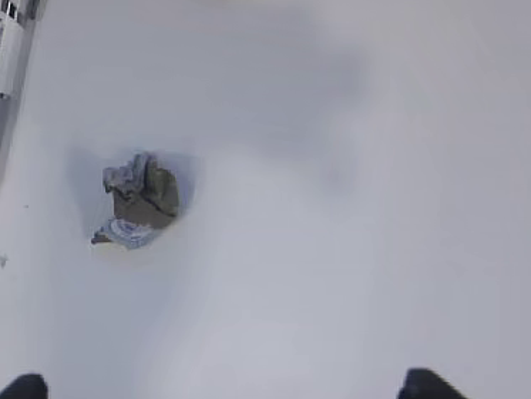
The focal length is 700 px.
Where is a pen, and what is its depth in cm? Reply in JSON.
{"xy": [4, 59], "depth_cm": 30.2}
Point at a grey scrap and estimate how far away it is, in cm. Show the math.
Location: (141, 187)
Opposite edges: (131, 248), (147, 152)
Apparent span = sqrt((147 - 131)^2 + (248 - 152)^2) = 97 px
Actual span ≈ 4.3 cm
Depth = focal length * actual span / apparent span = 700 * 4.3 / 97 = 31.0 cm
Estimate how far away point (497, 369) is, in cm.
32.1
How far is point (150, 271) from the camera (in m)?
0.319
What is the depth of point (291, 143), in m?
0.313
